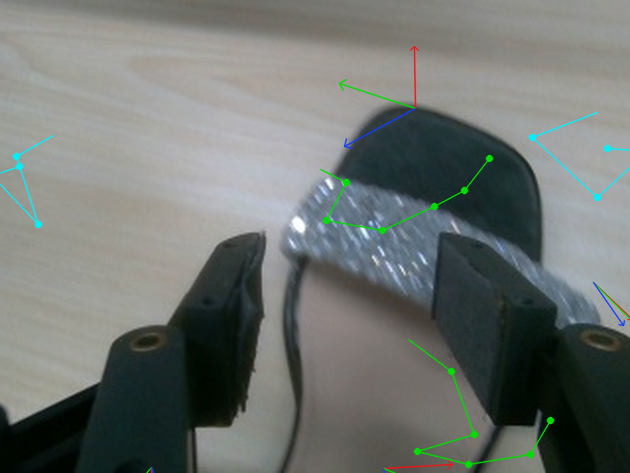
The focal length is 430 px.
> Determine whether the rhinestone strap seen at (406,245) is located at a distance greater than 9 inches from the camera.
Nope.
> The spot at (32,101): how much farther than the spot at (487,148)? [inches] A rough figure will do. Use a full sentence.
Subtracting the depth of the spot at (487,148) from that of the spot at (32,101) gives 2 inches.
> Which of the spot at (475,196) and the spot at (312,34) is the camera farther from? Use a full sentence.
From the camera's viewpoint, the farther of the spot at (475,196) and the spot at (312,34) is the spot at (312,34).
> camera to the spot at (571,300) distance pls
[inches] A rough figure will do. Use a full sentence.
In camera coordinates, the spot at (571,300) has a depth of 5 inches.
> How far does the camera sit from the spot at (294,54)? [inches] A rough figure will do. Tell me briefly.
The scene depth at the spot at (294,54) is 8 inches.
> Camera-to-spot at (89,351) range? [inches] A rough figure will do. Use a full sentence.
The distance from the camera to the spot at (89,351) is 7 inches.
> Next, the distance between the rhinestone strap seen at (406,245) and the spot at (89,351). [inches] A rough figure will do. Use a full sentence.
The estimated distance from the spot at (89,351) to the rhinestone strap seen at (406,245) is 5 inches.
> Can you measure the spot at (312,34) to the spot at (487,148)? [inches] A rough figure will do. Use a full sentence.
Measured point to point, the spot at (312,34) and the spot at (487,148) are 4 inches apart.
